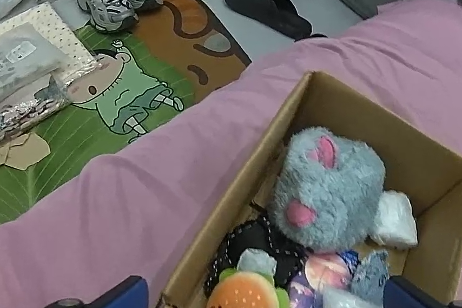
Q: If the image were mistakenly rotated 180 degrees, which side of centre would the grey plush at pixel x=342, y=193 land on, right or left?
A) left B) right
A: A
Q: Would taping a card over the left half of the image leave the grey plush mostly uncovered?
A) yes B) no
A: A
